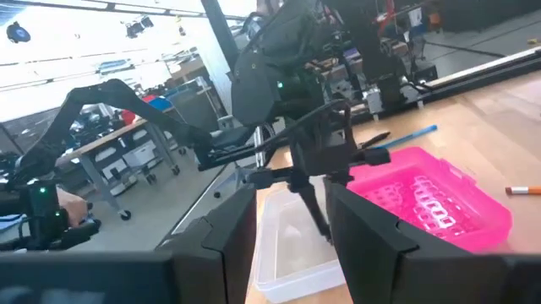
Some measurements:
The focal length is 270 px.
Q: Current distance from fingertips to the orange pencil?
A: 346 mm
